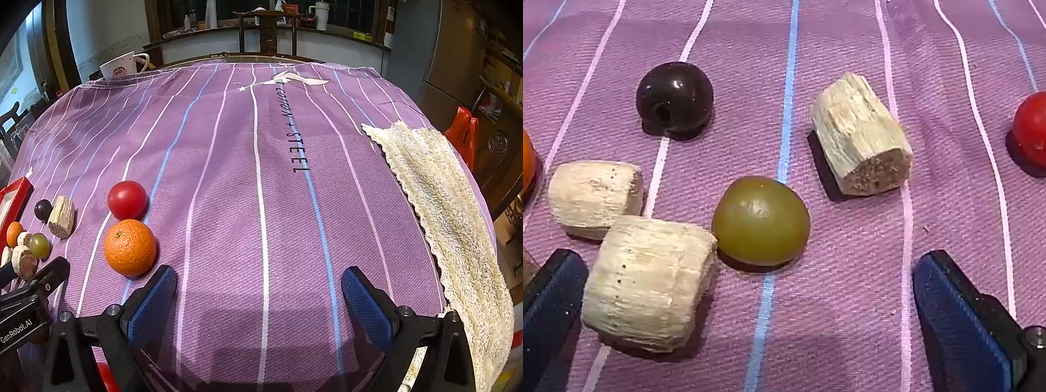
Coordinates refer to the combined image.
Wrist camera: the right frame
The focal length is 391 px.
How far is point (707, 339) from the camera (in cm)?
9.9
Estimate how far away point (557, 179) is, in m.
0.11
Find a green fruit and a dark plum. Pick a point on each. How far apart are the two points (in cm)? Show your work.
Green fruit: at (760, 220), depth ≈ 10.2 cm
Dark plum: at (674, 100), depth ≈ 13.0 cm
Difference in the image plane ≈ 4.5 cm
Depth difference = 13.0 − 10.2 = 2.8 cm
Straight-line distance = √(difference in the image plane² + depth difference²) = √(4.5² + 2.8²) = 5.3 cm
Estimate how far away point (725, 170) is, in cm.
13.4
